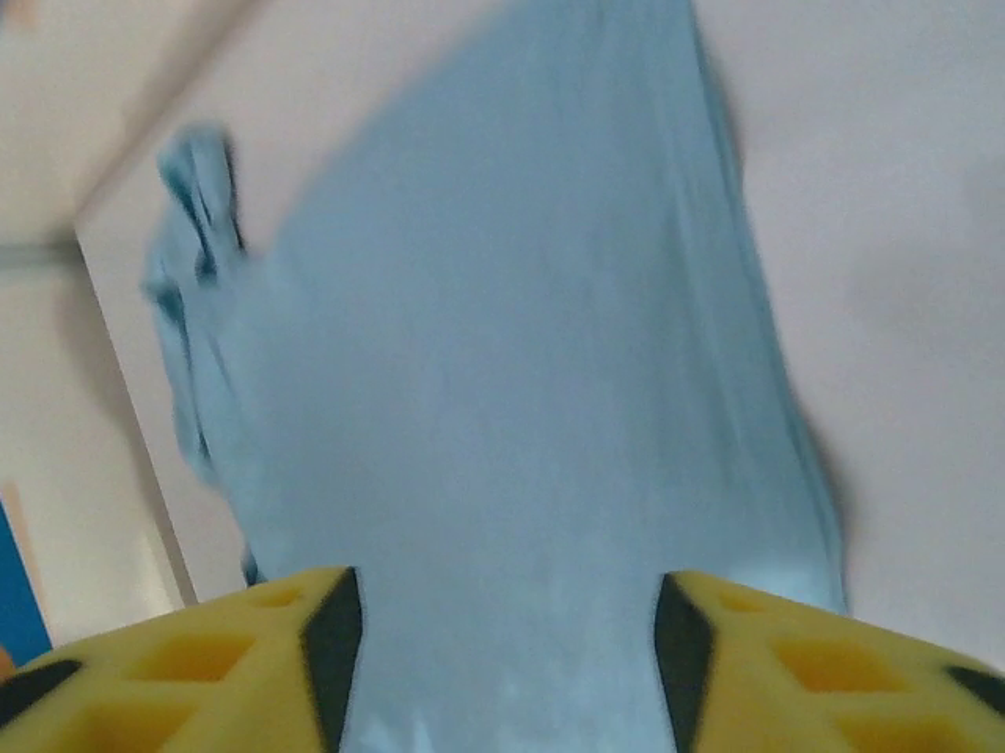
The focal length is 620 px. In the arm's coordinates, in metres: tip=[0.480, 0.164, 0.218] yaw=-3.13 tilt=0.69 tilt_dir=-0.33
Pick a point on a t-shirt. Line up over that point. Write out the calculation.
T-shirt: at (518, 394)
Going straight down, the gripper lands at: (809, 365)
Offset right in the picture ≈ -0.142 m
Offset up in the picture ≈ -0.037 m
Picture right, in the arm's axes = (cos(yaw), sin(yaw)) = (cos(-3.13), sin(-3.13)) = (-1.000, -0.012)
Picture up, in the arm's axes = (-sin(yaw), cos(yaw)) = (0.012, -1.000)
Move = offset right * picture right + offset up * picture up = -0.142 * (-1.000, -0.012) + (-0.037) * (0.012, -1.000) = (0.142, 0.039) m
New position = tip + move = (0.480, 0.164) + (0.142, 0.039) = (0.622, 0.203) m
Length of the move = sqrt(0.142^2 + 0.039^2) = 0.147 m
Already lined up (within 0.02 m)? 0.147 >= 0.02, so no
